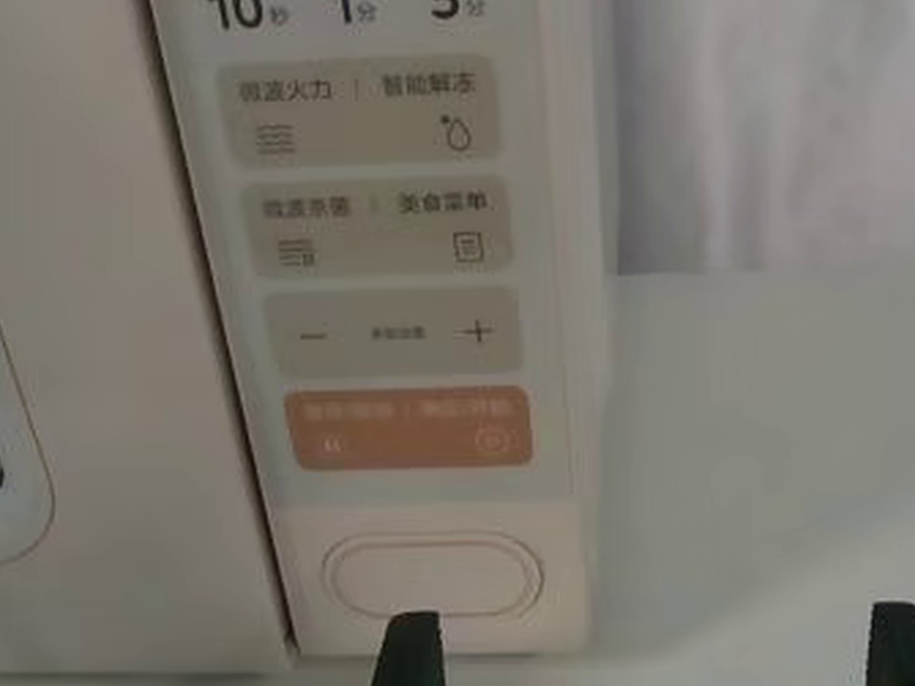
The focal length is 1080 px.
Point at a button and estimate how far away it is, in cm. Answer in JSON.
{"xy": [438, 578], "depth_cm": 28.0}
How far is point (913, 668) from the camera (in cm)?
15.4
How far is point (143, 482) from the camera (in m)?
0.27
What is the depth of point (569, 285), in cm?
24.6
